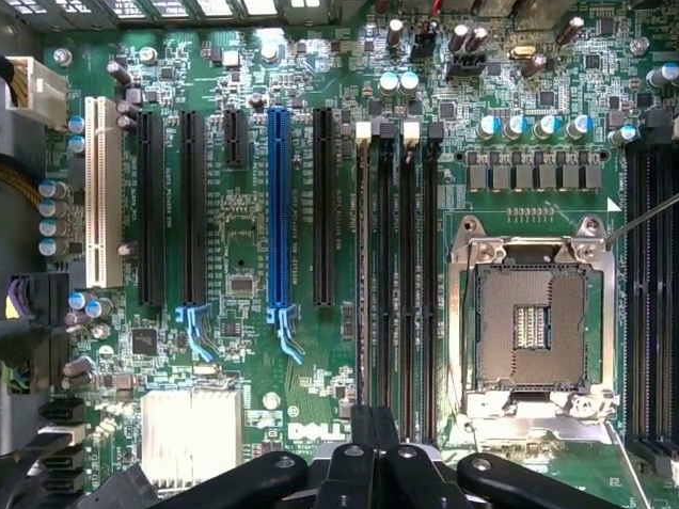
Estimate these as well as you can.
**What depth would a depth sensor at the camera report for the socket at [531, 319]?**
19.5 cm

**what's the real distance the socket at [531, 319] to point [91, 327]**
21.0 cm

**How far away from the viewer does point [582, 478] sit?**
19.5 cm

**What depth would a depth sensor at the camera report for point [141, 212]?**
19.2 cm

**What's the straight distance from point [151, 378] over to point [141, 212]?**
8.0 cm

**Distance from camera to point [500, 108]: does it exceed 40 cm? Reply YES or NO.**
NO

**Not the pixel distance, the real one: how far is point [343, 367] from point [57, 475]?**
14.5 cm

